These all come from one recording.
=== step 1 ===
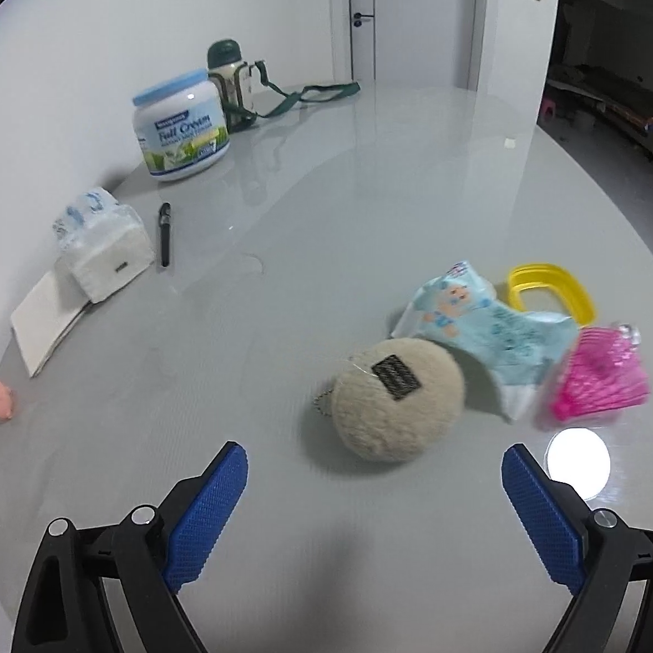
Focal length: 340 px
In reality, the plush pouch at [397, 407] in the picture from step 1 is 7.7 centimetres wide.
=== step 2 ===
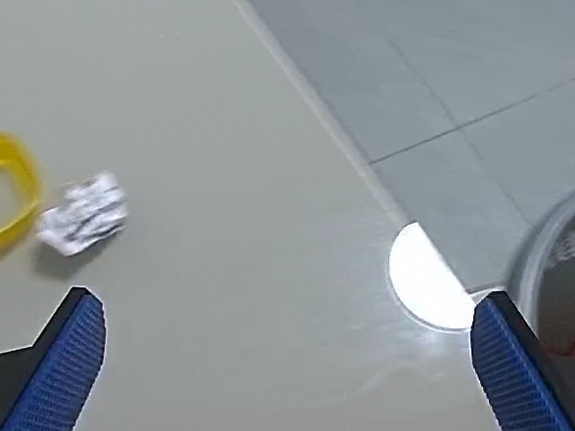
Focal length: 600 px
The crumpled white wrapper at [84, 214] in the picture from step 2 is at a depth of 30.4 centimetres.
